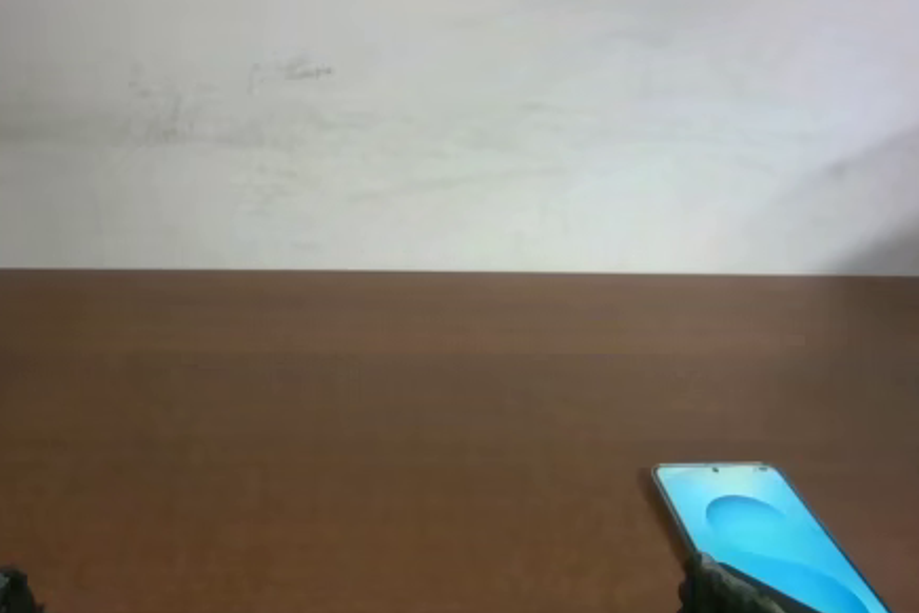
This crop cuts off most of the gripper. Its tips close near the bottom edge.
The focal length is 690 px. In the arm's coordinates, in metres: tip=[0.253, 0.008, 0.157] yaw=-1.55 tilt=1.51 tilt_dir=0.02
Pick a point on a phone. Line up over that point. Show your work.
Phone: at (747, 519)
Going straight down, the gripper lands: below the image
Gap right in the image ≈ 0.192 m
Gap up in the image ≈ 0.189 m
Image right, in the arm's axes = (cos(yaw), sin(yaw)) = (cos(-1.55), sin(-1.55)) = (0.021, -1.000)
Image up, in the arm's axes = (-sin(yaw), cos(yaw)) = (1.000, 0.021)
Move = gap right * image right + gap up * image up = 0.192 * (0.021, -1.000) + 0.189 * (1.000, 0.021) = (0.193, -0.188) m
Target = tip + move = (0.253, 0.008) + (0.193, -0.188) = (0.446, -0.180) m
Distance to move = sqrt(0.193^2 + (-0.188)^2) = 0.269 m
Already lined up (within 0.02 m)? 0.269 >= 0.02, so no
